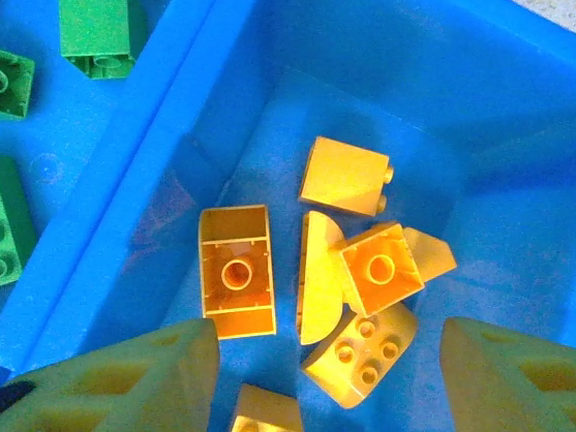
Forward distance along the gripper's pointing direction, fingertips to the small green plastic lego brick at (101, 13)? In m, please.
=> Along the gripper's pointing direction, the small green plastic lego brick at (101, 13) lies ahead of the fingertips by 0.143 meters.
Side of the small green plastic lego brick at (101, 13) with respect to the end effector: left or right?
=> To line up with the small green plastic lego brick at (101, 13), the gripper must shift left.
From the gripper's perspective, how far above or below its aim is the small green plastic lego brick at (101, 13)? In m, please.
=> The up/down move of the end effector in its own frame that lines it up with the small green plastic lego brick at (101, 13) is 0.062 meters up.
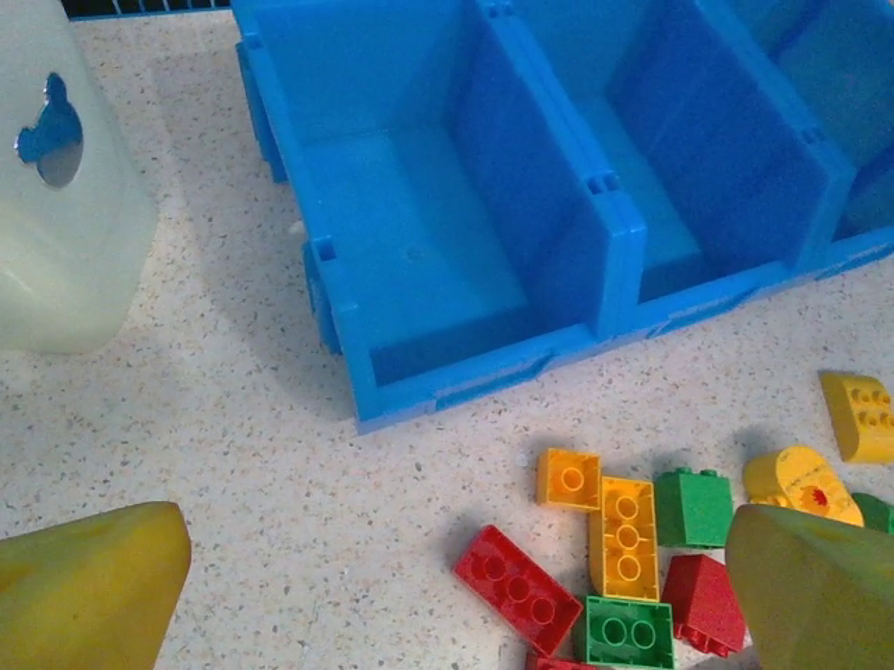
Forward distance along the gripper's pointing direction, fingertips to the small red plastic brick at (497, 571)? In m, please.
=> Along the gripper's pointing direction, the small red plastic brick at (497, 571) lies ahead of the fingertips by 0.132 meters.
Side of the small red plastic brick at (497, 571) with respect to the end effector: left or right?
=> To line up with the small red plastic brick at (497, 571), the gripper must shift right.
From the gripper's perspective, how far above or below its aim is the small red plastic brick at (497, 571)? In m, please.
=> The up/down move of the end effector in its own frame that lines it up with the small red plastic brick at (497, 571) is 0.170 meters down.
